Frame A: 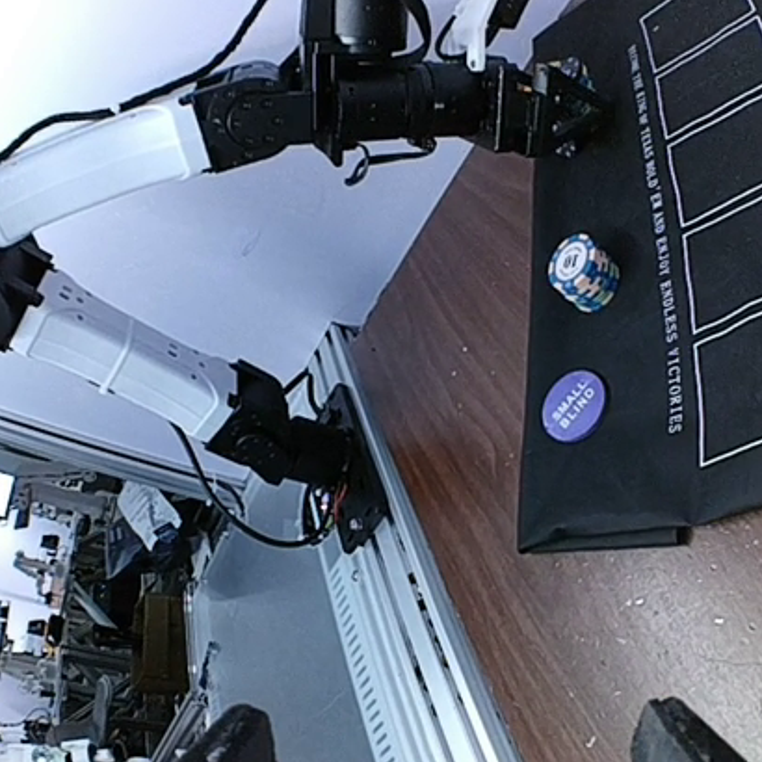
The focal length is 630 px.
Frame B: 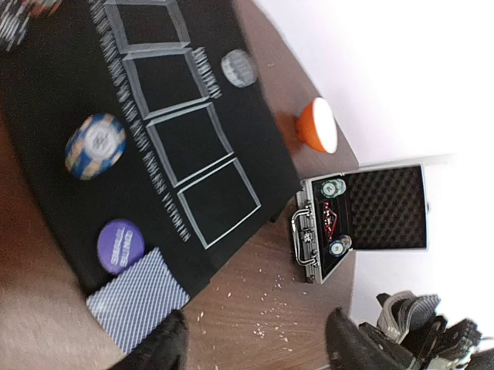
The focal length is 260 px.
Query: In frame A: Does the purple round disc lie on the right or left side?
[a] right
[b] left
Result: [a]
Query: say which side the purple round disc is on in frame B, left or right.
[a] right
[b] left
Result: [b]
